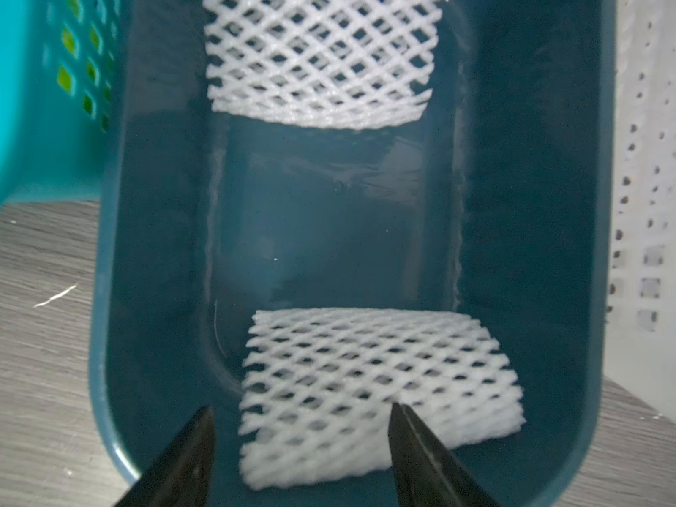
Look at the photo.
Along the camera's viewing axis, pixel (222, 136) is 14.0 cm out.
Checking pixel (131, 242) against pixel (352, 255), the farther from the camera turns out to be pixel (352, 255).
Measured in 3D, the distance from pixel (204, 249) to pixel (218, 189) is 2.9 cm.
